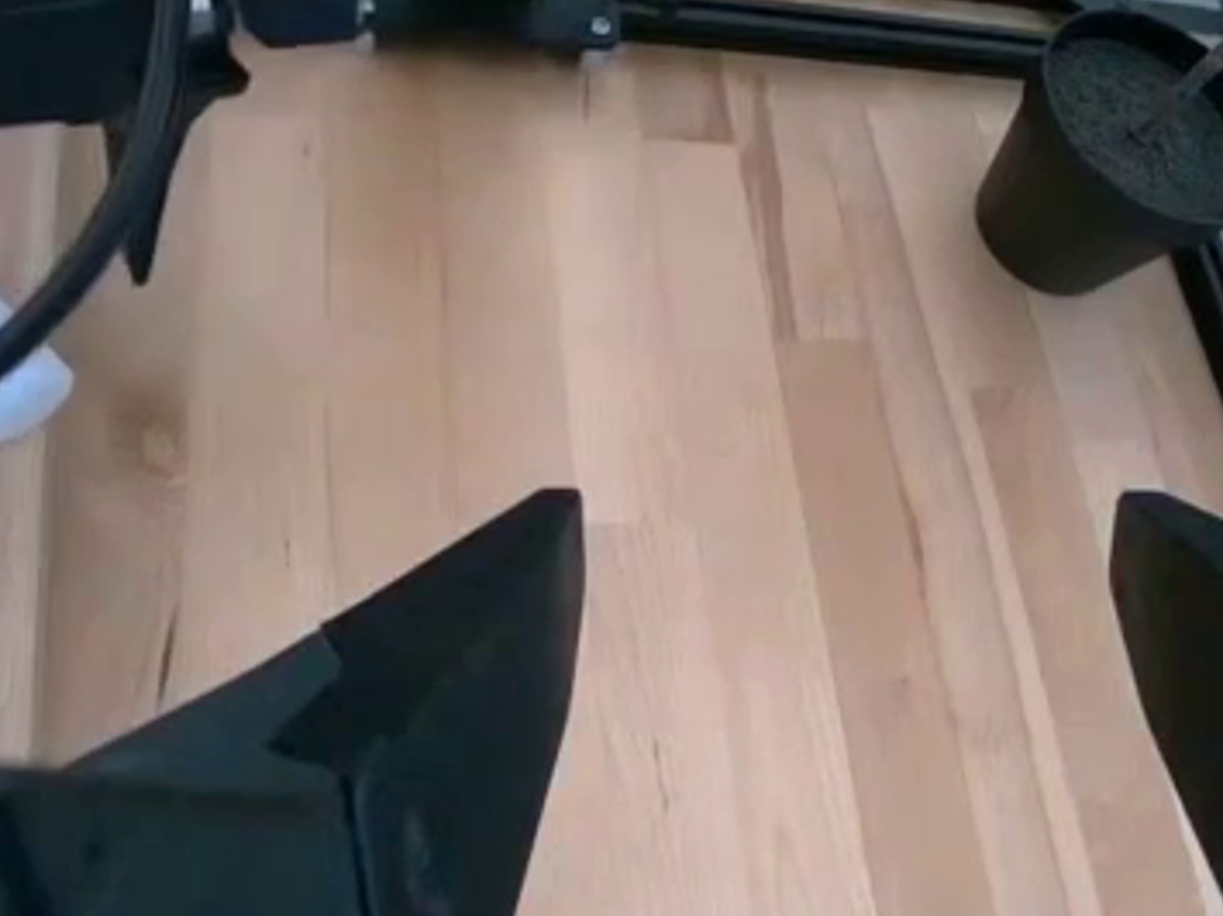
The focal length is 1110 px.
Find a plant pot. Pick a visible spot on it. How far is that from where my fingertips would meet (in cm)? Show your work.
Where the fingertips would meet: pixel (855, 547), depth: about 10.9 cm
Plant pot: pixel (1076, 218), depth: about 50.9 cm
Forward = object depth - fingertip depth = 50.9 - 10.9 = 40.0 cm
Right of the fingertips: about 14.1 cm
Down from the fingertips: about -8.4 cm
Distance = sqrt(forward^2 + right^2 + down^2) = sqrt(40.0^2 + 14.1^2 + (-8.4)^2) = 43.2 cm
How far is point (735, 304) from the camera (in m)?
0.509
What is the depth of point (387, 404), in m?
0.435
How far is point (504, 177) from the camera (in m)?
0.501
